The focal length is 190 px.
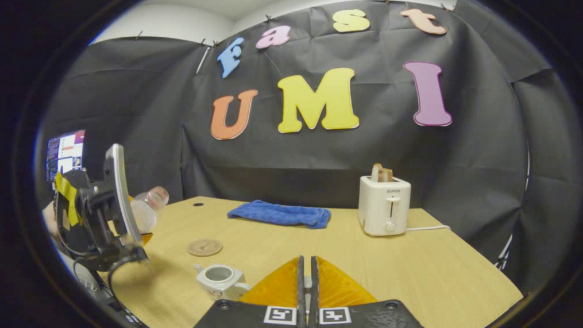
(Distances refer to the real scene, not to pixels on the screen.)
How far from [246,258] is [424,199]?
0.631 metres

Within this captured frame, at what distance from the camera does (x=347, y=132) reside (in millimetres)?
653

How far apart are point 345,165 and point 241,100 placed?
680 millimetres

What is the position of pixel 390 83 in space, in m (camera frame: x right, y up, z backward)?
(0.362, 0.359, -0.555)

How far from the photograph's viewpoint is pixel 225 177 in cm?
92.0

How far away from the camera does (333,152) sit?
2.225 ft

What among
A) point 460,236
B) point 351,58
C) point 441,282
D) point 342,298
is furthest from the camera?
point 351,58

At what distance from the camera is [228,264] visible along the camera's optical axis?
1.009 ft

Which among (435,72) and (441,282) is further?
(435,72)

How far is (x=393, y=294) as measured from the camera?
176 mm

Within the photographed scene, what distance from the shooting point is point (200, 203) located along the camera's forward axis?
82.5 centimetres

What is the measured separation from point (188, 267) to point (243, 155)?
2.160ft

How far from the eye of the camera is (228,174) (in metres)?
0.905

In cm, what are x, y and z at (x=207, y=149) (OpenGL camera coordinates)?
(-48.6, 10.0, -97.8)

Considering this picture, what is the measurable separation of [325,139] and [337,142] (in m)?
0.052

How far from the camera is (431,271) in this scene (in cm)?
20.4

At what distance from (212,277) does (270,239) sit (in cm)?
25.4

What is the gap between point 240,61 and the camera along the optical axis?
977 mm

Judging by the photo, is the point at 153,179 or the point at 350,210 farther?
the point at 153,179

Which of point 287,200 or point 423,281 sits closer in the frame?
point 423,281

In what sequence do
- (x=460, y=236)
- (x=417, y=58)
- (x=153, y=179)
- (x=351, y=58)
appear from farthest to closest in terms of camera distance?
(x=153, y=179) > (x=351, y=58) > (x=417, y=58) > (x=460, y=236)

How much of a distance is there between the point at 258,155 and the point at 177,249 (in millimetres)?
579

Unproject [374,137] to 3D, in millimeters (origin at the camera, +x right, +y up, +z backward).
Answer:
(292, 112, -599)
